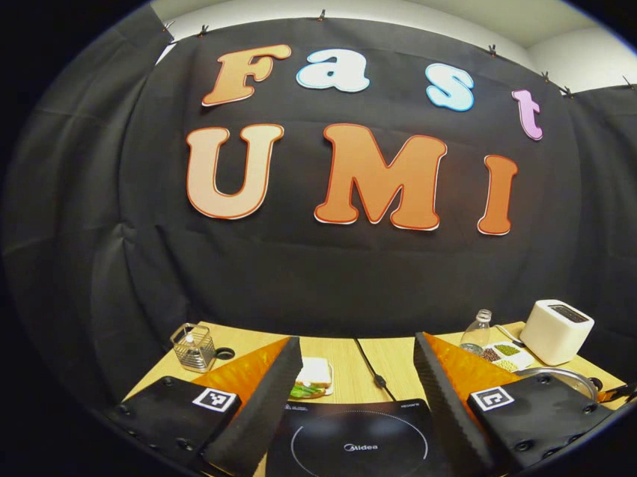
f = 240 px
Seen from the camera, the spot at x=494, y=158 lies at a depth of 57 cm.
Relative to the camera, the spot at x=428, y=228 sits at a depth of 61 cm.
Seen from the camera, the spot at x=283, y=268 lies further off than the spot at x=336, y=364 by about 13 cm.
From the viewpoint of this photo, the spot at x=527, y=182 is 58 cm away.
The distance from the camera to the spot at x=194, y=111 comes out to 60 cm.
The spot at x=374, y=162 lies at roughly 59 cm from the camera.
